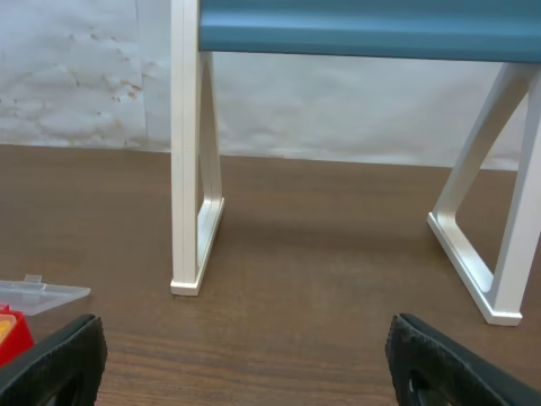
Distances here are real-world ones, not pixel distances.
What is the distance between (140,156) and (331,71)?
0.34 metres

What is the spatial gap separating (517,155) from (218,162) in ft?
1.63

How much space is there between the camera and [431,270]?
397mm

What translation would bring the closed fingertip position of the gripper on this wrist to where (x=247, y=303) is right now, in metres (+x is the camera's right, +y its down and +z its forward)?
(-0.015, 0.062, 0.240)

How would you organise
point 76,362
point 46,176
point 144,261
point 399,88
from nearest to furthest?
point 76,362
point 144,261
point 46,176
point 399,88

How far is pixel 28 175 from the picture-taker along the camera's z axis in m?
0.53

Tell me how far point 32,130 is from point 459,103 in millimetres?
712

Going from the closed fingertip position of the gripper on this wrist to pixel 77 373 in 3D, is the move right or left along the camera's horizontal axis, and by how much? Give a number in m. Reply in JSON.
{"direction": "left", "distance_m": 0.036}

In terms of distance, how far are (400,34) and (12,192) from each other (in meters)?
0.51

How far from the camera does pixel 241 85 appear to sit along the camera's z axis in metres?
0.58

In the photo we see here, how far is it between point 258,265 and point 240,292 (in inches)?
1.70

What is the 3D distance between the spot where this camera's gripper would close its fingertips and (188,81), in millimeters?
235

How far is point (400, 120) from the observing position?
60.3 cm

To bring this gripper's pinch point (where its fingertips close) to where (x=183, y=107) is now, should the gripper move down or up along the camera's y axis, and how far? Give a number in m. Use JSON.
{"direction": "up", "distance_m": 0.108}

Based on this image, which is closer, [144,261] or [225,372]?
[225,372]

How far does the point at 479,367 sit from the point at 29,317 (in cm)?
35.0

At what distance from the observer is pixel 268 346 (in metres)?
0.30

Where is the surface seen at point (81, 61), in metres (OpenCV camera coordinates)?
(-0.302, -0.227, 0.569)

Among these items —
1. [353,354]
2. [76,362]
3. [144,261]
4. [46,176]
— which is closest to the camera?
[76,362]

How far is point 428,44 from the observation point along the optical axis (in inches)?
11.00

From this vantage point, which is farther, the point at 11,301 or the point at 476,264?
the point at 476,264

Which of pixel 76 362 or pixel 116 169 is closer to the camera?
pixel 76 362

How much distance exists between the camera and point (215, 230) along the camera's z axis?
0.42 meters

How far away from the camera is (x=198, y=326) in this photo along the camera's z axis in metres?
0.31

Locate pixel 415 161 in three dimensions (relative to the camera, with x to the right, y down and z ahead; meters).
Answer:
(0.240, -0.069, 0.633)

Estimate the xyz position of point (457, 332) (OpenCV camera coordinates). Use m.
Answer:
(0.159, 0.111, 0.325)

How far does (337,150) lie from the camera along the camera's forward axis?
62.8cm
